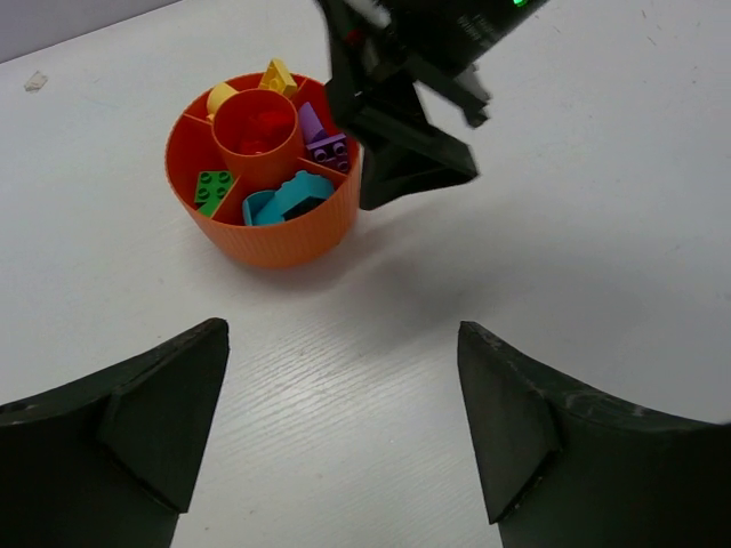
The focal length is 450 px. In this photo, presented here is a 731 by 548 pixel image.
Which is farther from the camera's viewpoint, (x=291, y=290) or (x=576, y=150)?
(x=576, y=150)

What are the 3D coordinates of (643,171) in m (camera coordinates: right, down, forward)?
(0.279, -0.104, 0.432)

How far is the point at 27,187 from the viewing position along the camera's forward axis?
1.462 ft

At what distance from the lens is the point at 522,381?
0.091 m

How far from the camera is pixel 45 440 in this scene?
6.5cm

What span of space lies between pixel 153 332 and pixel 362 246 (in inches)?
7.74

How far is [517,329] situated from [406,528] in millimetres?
178

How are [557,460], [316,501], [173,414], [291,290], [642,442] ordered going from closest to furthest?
[642,442]
[557,460]
[173,414]
[316,501]
[291,290]

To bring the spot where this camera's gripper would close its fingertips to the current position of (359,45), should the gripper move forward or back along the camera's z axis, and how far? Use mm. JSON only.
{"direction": "forward", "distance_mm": 38}

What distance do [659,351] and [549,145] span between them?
8.56 inches

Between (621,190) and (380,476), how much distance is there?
344mm

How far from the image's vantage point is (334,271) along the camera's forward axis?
15.76 inches

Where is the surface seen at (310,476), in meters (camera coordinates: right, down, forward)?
(-0.035, 0.149, 0.335)

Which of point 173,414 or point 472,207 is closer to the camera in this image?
point 173,414

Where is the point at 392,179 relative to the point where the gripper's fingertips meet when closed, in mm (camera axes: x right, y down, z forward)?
(25, -71, 98)

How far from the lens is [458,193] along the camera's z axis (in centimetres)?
42.8

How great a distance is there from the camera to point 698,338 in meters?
0.367

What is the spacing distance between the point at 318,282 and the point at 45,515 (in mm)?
331

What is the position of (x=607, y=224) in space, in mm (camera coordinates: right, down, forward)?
(231, -50, 411)

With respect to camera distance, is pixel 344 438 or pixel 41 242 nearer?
pixel 344 438

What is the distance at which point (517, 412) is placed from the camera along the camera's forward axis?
0.093m

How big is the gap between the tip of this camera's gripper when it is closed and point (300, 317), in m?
0.239

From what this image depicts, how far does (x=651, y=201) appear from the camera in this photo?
41.9cm

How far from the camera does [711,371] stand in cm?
35.7

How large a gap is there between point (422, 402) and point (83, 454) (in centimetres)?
30.4

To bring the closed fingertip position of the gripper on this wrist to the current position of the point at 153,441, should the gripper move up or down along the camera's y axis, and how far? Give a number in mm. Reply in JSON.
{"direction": "down", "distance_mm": 19}

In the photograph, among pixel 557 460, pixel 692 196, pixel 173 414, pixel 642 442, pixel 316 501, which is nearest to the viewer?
pixel 642 442
